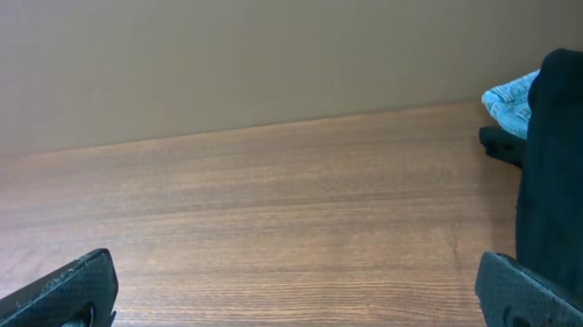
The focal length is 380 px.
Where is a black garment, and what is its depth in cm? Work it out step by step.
Position in the image: (503, 144)
Opposite edges: (496, 159), (506, 131)
Apparent size = sqrt((506 - 496)**2 + (159 - 131)**2) = 30 px
True size ~ 3.7 cm
Depth = focal length * true size / apparent size = 380 * 3.7 / 30 = 46.9 cm
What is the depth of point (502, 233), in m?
0.344
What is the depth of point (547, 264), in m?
0.288
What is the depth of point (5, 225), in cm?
51.5
